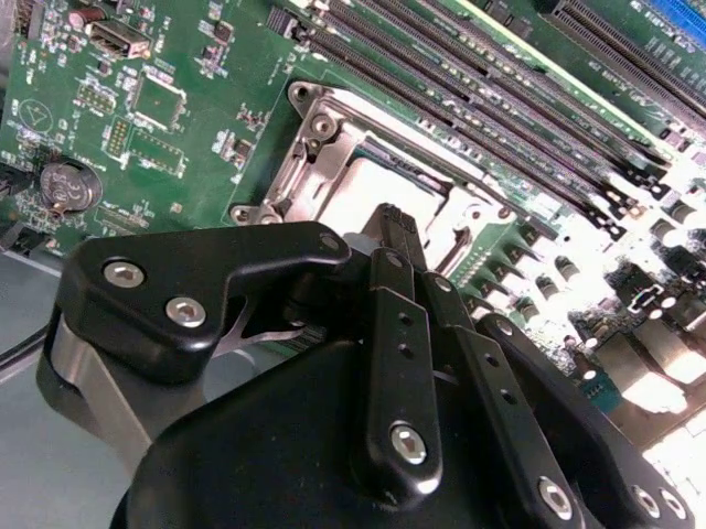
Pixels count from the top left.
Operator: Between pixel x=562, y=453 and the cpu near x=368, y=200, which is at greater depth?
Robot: The cpu near x=368, y=200.
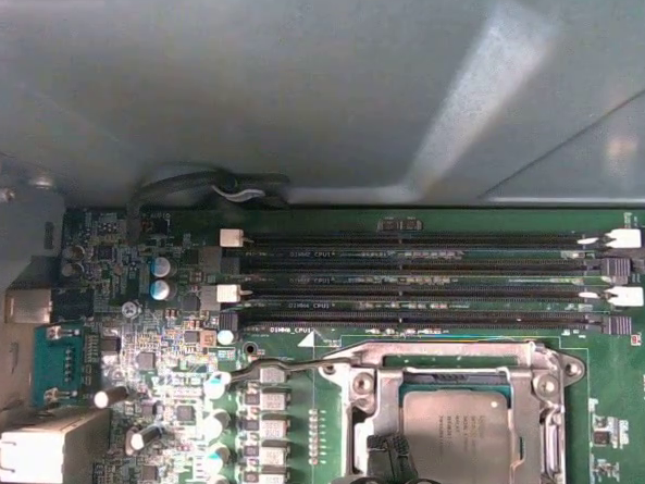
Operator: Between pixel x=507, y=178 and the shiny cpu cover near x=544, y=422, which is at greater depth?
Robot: The shiny cpu cover near x=544, y=422.
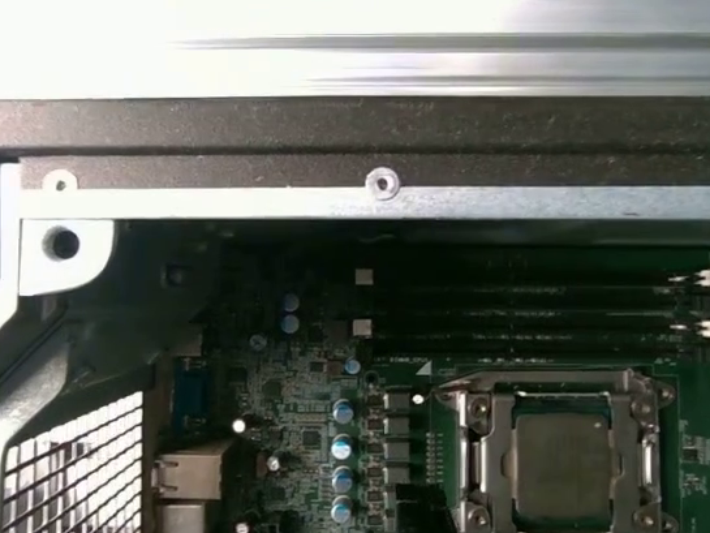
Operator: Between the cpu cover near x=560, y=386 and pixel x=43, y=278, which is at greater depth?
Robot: The cpu cover near x=560, y=386.
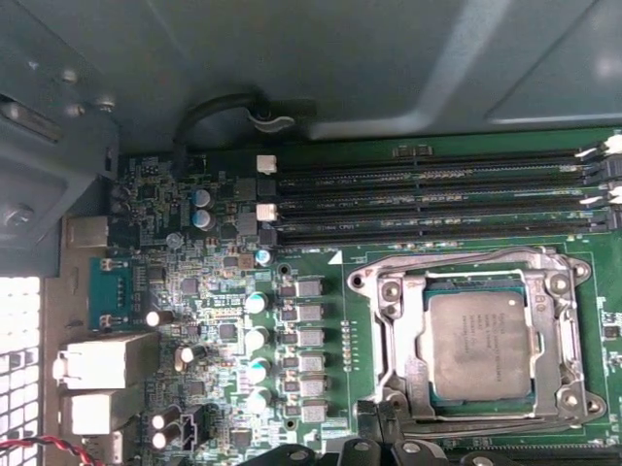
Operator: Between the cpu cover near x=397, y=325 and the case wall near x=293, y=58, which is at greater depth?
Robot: The cpu cover.
